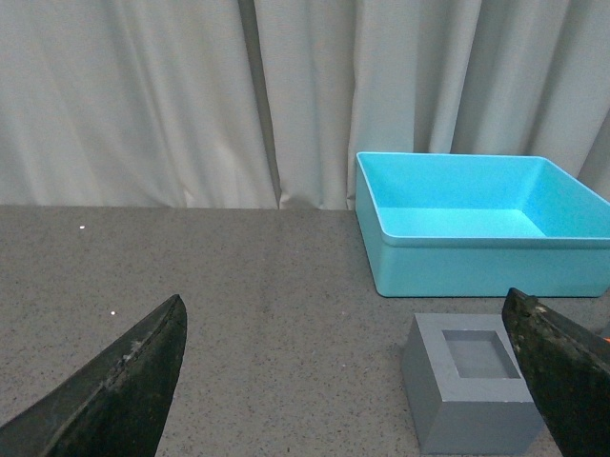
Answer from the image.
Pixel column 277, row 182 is 5 centimetres above the tabletop.
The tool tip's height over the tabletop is 26 centimetres.
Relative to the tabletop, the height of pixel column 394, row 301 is 0 centimetres.
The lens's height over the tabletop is 33 centimetres.
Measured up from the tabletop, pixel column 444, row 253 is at 8 centimetres.
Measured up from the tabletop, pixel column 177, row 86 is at 20 centimetres.
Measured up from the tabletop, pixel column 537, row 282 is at 3 centimetres.
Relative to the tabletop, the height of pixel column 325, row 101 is 18 centimetres.
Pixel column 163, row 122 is 15 centimetres above the tabletop.
